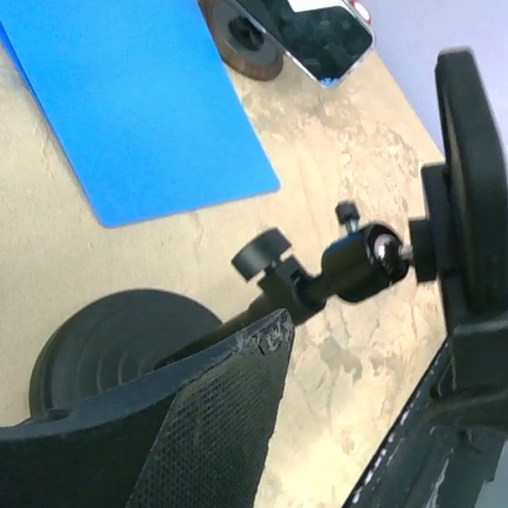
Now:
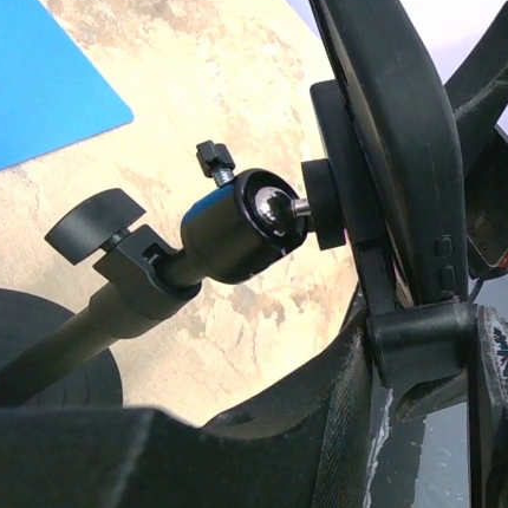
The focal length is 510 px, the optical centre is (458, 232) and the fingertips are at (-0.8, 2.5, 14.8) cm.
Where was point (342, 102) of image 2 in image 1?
[444, 175]
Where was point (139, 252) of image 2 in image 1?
[288, 275]
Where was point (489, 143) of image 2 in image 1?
out of view
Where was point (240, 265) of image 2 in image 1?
[357, 287]
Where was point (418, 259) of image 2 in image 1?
[477, 275]
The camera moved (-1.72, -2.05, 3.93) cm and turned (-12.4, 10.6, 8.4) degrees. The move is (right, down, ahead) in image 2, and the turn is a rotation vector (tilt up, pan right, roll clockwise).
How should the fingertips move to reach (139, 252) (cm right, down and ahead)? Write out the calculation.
Match in image 1: (288, 275)
Lens distortion: small
With the camera's turn undone = (288, 275) rotated by (12.4, -10.6, -8.4) degrees = (176, 197)
Shift in y = 197 - 252 = -55 px
Pixels from centre = 197 - 232 = -35 px
Depth = (focal length * move down - pixels from centre * move ahead) / shift = (510 * (-2.05) - (-35) * 3.93) / (-55) = (-1045.5 - (-137.55)) / (-55) = -907.95 / (-55) = 16.5 cm
Right of the camera = (x - centre x) * depth / focal length = (139 - 458) * 16.5 / 510 = -10.3 cm
Down from the camera = (y - centre y) * depth / focal length = (252 - 232) * 16.5 / 510 = 0.6 cm
Offset = (right, down, depth) - fingertips = (-10.3, 0.6, 16.5) - (-0.8, 2.5, 14.8) = (-9.5, -1.9, 1.7) cm
If I closed now, would that point be between the fingertips? no
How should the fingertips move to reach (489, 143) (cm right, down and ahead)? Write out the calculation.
Match in image 1: out of view, so can't triangulate
Estimated depth ≈ 22.5 cm
Right of the camera = (x - centre x) * depth / focal length = (489 - 458) * 22.5 / 510 = 1.4 cm
Down from the camera = (y - centre y) * depth / focal length = (143 - 232) * 22.5 / 510 = -3.9 cm
Offset = (right, down, depth) - fingertips = (1.4, -3.9, 22.5) - (-0.8, 2.5, 14.8) = (2.2, -6.4, 7.7) cm
If I closed now, would that point be between the fingertips? no
